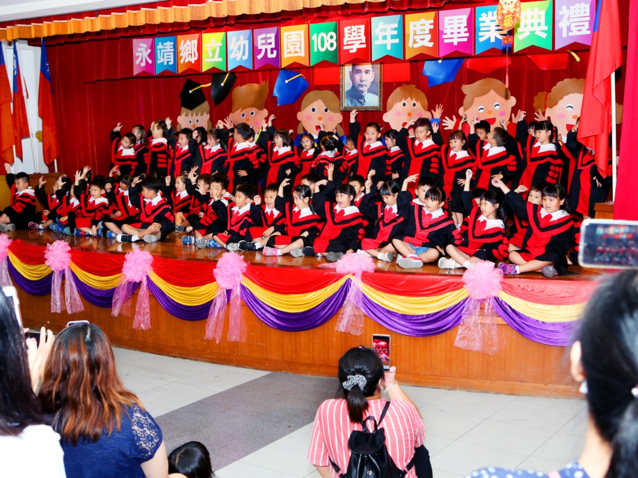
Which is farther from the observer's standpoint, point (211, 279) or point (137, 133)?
point (137, 133)

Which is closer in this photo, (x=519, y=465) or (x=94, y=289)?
(x=519, y=465)

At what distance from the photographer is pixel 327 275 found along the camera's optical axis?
4.91 metres

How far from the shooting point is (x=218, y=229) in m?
6.74

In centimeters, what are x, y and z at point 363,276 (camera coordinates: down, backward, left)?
(27, -478, -32)

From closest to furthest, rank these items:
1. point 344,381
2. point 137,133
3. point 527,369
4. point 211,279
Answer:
1. point 344,381
2. point 527,369
3. point 211,279
4. point 137,133

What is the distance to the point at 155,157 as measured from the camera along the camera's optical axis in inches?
361

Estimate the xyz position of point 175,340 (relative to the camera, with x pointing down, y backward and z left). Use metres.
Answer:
(0.86, -5.69, 1.20)

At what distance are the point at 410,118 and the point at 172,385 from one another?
188 inches

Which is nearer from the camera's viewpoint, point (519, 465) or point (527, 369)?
point (519, 465)

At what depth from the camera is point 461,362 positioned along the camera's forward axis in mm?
4626

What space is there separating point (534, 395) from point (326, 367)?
1488 mm

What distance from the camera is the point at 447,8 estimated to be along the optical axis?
724 cm

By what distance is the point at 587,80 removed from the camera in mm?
4329

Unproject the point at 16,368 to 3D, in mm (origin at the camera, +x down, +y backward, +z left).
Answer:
(231, -1217, 541)

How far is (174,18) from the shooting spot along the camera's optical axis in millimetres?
6812

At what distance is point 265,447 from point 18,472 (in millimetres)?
2670

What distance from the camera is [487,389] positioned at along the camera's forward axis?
458cm

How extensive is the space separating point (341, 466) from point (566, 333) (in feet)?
8.28

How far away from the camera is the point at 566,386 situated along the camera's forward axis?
4.38 m

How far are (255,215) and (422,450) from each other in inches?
173

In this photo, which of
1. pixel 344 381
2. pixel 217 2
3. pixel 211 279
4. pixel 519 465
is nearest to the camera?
pixel 344 381

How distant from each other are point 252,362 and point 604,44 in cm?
337
